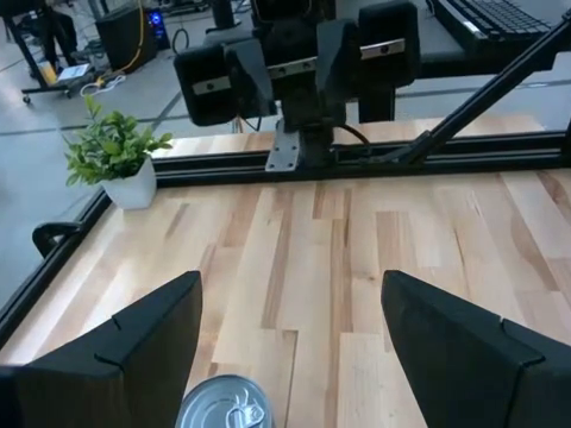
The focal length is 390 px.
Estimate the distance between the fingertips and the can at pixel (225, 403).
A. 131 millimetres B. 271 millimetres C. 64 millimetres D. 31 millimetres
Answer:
B.
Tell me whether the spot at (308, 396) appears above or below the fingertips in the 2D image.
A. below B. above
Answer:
A.
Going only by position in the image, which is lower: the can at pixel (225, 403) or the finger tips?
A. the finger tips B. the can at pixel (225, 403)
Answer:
B.
